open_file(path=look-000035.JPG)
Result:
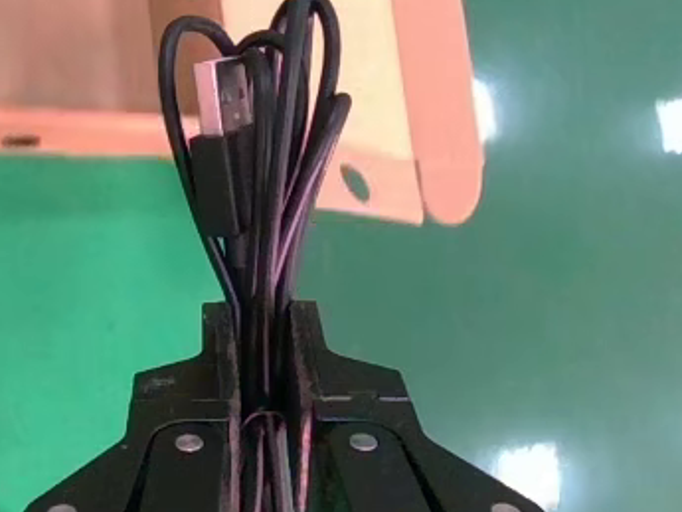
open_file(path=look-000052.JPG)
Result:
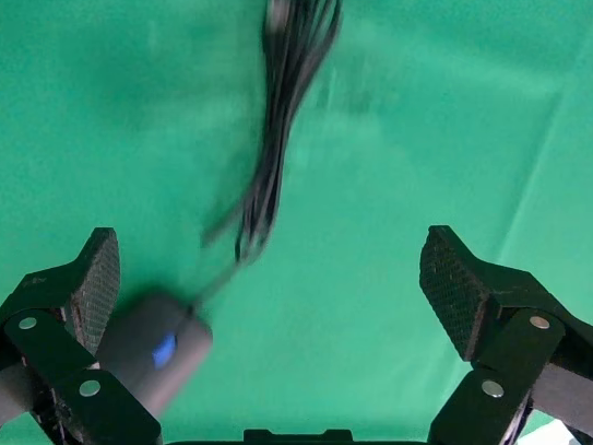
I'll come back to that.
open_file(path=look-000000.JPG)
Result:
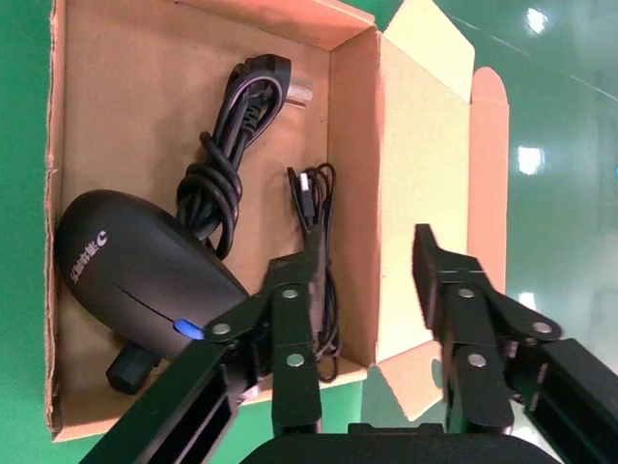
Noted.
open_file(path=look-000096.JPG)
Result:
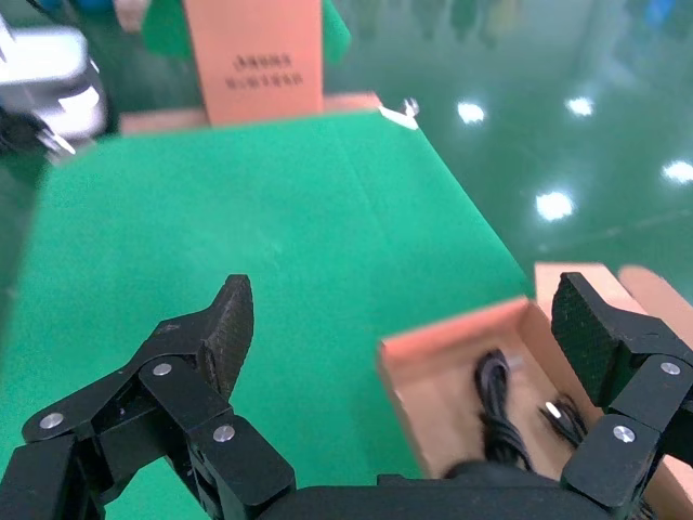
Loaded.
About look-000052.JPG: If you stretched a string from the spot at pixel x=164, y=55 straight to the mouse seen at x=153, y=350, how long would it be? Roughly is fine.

Close to 16cm.

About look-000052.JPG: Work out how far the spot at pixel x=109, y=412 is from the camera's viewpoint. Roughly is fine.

Depth: 7cm.

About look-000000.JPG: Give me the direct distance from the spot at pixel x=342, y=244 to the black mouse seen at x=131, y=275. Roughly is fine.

Looks like 15cm.

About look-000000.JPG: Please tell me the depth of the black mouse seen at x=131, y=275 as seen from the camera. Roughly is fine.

Its depth is about 20cm.

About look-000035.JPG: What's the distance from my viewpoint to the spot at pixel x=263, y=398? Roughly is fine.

It's 15cm away.

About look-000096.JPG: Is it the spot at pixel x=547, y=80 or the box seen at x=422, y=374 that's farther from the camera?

The spot at pixel x=547, y=80 is farther.

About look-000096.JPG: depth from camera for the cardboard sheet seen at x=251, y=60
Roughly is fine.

134cm, roughly.

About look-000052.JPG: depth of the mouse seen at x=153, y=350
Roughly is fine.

26cm.

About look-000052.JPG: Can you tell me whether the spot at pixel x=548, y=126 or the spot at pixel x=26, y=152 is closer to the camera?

The spot at pixel x=26, y=152, I think.

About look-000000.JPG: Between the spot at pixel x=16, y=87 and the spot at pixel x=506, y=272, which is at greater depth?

The spot at pixel x=506, y=272 is the farther one.

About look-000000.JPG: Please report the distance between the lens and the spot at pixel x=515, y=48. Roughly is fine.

46cm or so.

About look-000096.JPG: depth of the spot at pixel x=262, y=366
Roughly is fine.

The spot at pixel x=262, y=366 sits about 47cm away.

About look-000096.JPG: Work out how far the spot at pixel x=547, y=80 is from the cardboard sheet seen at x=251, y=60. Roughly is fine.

Close to 132cm.

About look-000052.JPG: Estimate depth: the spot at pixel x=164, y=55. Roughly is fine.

The camera is 23cm from the spot at pixel x=164, y=55.

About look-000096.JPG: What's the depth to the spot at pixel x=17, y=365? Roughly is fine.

46cm, roughly.

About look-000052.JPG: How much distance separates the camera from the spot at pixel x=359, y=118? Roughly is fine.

That's 28cm.

